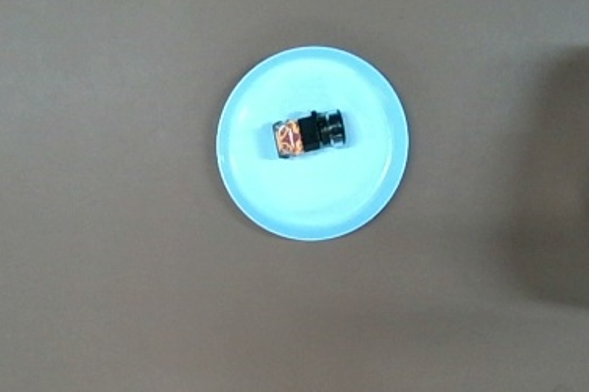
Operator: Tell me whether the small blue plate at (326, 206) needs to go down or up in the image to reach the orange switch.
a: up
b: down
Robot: a
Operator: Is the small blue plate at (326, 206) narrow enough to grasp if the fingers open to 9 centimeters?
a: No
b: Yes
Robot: a
